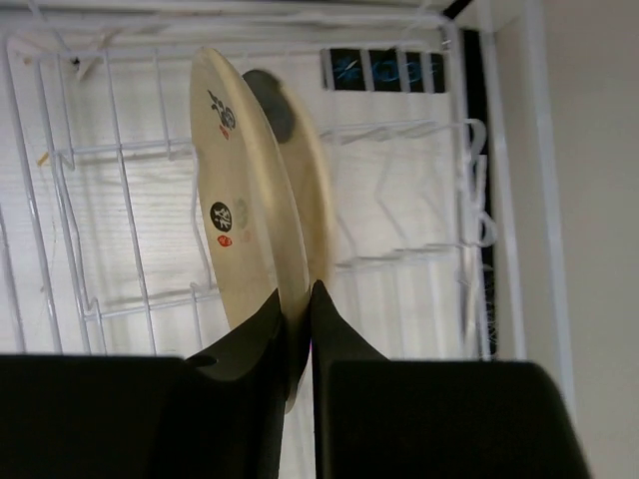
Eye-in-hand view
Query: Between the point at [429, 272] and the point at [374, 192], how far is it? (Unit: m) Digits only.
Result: 0.085
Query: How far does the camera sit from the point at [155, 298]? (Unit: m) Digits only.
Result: 0.289
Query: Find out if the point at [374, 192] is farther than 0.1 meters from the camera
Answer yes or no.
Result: Yes.
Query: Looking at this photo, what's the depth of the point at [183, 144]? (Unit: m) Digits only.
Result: 0.286
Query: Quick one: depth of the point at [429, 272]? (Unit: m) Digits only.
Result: 0.338
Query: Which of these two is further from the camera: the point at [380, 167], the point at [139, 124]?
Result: point at [380, 167]
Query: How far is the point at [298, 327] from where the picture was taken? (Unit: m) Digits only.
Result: 0.118
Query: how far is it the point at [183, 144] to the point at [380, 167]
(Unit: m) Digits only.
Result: 0.155
